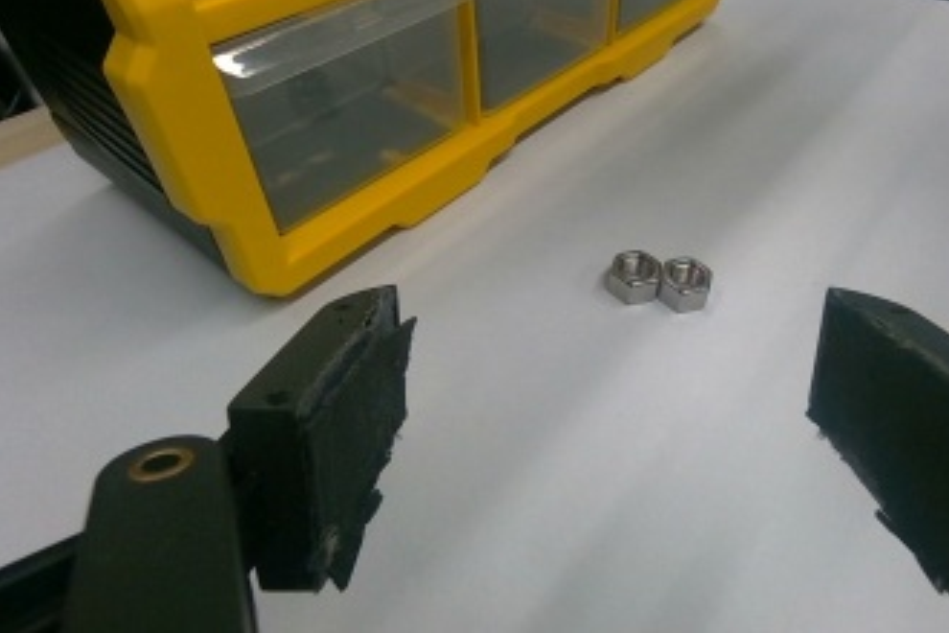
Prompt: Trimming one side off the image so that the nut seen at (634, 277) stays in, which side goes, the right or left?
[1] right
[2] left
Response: [2] left

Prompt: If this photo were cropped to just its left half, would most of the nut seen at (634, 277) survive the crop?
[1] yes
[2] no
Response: [2] no

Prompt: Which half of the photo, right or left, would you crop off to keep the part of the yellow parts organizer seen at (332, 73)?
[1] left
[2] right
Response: [2] right

